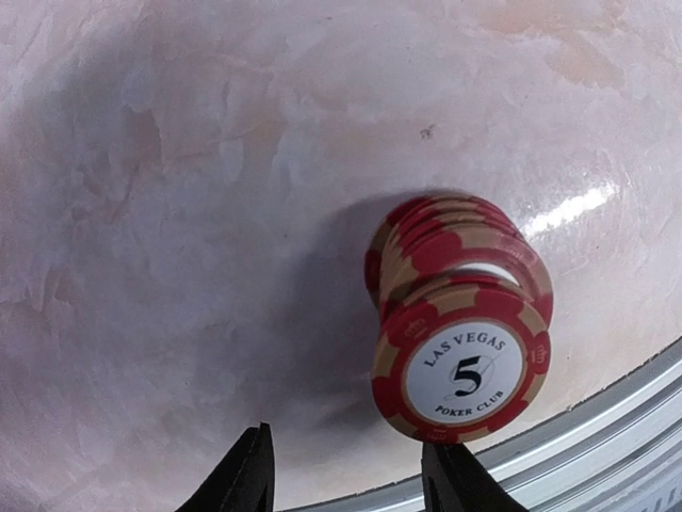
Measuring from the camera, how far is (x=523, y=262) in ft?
0.241

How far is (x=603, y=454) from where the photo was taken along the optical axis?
0.118 m

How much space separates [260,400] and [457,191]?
0.088 meters

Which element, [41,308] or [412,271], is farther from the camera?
[41,308]

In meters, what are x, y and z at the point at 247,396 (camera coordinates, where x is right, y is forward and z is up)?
(-0.031, 0.114, -0.045)

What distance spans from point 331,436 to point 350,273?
5.8cm

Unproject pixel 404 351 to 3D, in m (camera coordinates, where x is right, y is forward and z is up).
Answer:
(0.012, 0.071, -0.018)

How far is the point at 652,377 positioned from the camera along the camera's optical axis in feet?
0.362

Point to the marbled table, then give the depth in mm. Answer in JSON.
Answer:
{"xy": [160, 213], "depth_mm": 101}

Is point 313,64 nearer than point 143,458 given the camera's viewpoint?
Yes

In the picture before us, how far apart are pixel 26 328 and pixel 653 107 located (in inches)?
9.64

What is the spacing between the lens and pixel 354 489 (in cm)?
12.4

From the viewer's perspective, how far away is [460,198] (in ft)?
0.304

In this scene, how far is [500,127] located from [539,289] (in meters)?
0.046

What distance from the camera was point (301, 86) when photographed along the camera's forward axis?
0.301 ft

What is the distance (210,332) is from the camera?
10.9 centimetres

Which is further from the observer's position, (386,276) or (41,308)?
(41,308)

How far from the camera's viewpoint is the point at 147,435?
0.122 metres
